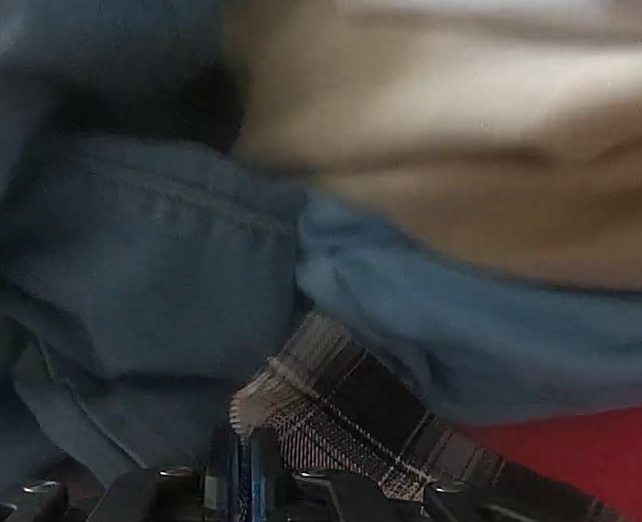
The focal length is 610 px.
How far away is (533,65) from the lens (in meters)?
0.111

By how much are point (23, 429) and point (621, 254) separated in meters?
0.167

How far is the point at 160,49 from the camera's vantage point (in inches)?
6.02

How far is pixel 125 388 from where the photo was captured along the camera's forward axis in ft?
0.531

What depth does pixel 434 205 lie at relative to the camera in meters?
0.135

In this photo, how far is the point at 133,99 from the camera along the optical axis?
15.6 cm

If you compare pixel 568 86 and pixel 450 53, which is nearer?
pixel 568 86

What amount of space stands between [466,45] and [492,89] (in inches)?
0.57

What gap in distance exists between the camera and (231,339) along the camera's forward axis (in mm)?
154

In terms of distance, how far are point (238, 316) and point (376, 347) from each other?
3.5 cm

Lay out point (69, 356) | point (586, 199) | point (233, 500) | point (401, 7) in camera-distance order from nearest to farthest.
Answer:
point (233, 500) < point (586, 199) < point (401, 7) < point (69, 356)

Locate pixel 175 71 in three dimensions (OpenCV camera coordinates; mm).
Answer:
(-38, -51, 159)

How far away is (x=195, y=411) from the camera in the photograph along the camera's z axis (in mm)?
162

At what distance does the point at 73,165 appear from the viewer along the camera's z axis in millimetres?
156

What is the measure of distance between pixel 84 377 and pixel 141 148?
6.6 cm

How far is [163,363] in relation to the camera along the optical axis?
157 mm

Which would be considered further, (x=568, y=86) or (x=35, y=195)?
(x=35, y=195)

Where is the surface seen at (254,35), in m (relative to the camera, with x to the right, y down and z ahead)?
(-0.018, -0.066, 0.171)

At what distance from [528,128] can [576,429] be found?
0.096m

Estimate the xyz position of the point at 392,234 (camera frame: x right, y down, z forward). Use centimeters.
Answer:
(1.7, -0.6, 14.7)

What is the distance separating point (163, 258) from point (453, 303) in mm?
72

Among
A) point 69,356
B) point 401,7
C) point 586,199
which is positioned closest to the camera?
point 586,199

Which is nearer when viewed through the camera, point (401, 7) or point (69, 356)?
point (401, 7)
